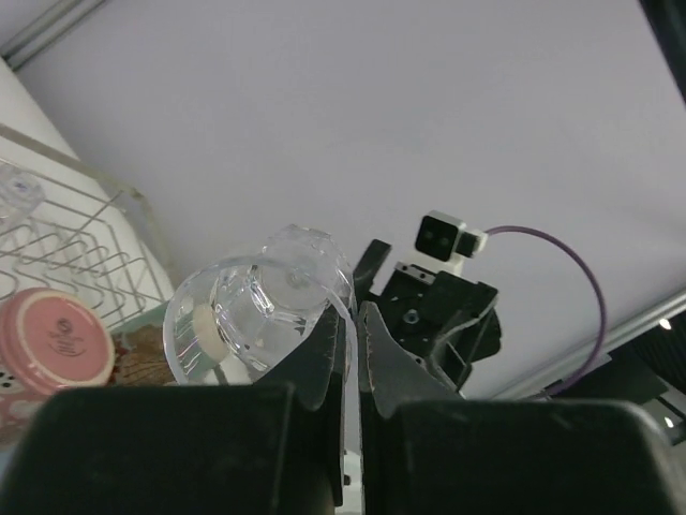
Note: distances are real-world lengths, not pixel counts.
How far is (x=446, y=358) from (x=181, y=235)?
1.971 ft

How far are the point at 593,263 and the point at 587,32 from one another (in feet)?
1.355

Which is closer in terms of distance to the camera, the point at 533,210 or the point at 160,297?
the point at 160,297

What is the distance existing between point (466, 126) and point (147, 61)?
0.567 m

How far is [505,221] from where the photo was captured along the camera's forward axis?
0.786 meters

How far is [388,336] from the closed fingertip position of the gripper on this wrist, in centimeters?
4.2

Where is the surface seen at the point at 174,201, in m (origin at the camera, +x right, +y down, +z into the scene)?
(-0.322, -0.105, 0.769)

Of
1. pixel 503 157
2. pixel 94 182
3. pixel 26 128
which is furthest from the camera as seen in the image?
pixel 503 157

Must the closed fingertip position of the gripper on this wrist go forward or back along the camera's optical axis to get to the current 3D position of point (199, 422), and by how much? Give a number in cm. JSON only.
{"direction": "back", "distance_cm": 11.7}

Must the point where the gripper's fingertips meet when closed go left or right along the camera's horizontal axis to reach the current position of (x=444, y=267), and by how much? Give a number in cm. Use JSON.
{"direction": "right", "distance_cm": 9.6}

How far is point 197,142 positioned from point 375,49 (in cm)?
35.1

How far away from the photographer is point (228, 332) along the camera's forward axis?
15.6 centimetres

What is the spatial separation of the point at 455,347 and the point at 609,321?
25.54 inches

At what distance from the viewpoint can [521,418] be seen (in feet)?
0.104

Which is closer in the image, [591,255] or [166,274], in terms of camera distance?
[166,274]

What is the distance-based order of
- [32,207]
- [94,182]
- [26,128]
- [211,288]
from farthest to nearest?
[94,182] > [26,128] > [32,207] > [211,288]

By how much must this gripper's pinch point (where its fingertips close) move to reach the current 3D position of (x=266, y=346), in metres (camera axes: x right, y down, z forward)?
(-0.032, 0.014, 0.010)

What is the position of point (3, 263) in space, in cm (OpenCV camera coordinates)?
(-37.3, 0.6, 44.7)

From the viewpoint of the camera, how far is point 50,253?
0.507 metres

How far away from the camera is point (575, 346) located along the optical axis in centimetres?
85.2

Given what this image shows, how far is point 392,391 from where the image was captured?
2.91 inches

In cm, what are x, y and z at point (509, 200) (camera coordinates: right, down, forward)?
(30.0, -10.8, 77.6)

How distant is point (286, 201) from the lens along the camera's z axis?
77.4 cm

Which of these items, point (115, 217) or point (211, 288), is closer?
point (211, 288)

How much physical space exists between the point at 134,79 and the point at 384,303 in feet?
2.039

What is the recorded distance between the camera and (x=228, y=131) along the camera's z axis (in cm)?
74.2

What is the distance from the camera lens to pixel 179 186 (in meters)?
0.763
